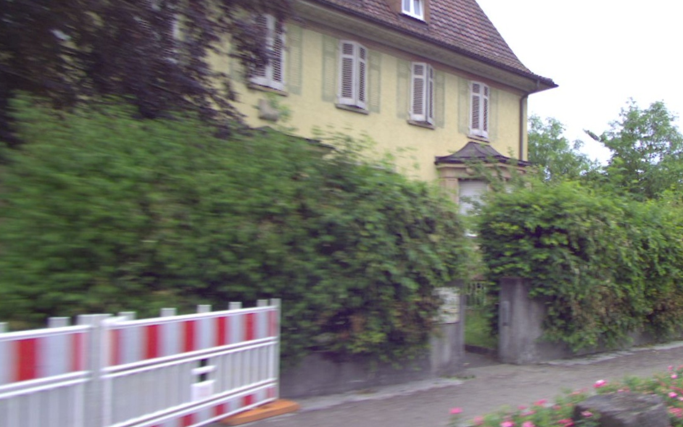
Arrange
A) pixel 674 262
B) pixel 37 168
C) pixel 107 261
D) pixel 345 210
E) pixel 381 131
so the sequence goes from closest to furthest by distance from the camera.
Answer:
pixel 37 168
pixel 107 261
pixel 345 210
pixel 674 262
pixel 381 131

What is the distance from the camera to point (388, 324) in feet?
22.8

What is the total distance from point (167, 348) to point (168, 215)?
47.1 inches

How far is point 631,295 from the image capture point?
396 inches

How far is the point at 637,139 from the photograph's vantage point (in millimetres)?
20838

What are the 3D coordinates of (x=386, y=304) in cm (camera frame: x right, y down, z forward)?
(52, 99, 688)

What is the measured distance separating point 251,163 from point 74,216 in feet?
5.70

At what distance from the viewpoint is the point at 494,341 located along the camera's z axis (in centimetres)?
1022

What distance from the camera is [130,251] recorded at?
17.4 feet

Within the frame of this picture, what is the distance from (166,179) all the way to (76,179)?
0.72 meters

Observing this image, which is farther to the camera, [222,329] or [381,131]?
[381,131]

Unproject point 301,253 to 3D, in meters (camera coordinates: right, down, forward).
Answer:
(-0.40, 0.40, 6.27)

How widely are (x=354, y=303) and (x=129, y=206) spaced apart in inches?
101

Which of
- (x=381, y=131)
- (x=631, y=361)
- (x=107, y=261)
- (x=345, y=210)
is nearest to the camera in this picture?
(x=107, y=261)

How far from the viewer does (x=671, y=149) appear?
20.1 metres

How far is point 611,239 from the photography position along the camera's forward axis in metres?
9.50

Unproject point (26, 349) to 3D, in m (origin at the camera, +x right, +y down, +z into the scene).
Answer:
(-1.89, 0.80, 3.86)

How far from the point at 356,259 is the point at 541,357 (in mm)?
4353

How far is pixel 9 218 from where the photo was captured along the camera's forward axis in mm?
5144

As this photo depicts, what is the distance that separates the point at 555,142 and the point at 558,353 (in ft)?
53.1

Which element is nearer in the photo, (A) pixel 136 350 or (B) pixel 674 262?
(A) pixel 136 350

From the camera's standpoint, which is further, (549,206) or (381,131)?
(381,131)

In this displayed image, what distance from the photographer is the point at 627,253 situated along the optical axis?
942 cm
